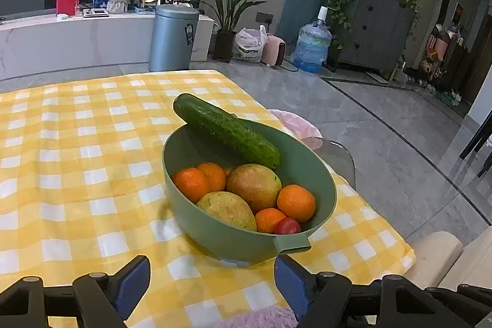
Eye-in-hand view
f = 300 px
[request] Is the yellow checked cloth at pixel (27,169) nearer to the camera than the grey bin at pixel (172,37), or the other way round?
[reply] I'd say the yellow checked cloth.
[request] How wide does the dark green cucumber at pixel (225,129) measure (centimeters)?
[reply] 3.8 cm wide.
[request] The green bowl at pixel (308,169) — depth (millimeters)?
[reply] 371 mm or so.
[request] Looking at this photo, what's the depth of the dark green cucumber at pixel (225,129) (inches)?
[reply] Somewhere near 13.5 in.
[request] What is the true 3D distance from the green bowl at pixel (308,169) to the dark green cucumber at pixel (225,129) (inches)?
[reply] Looks like 4.7 in.
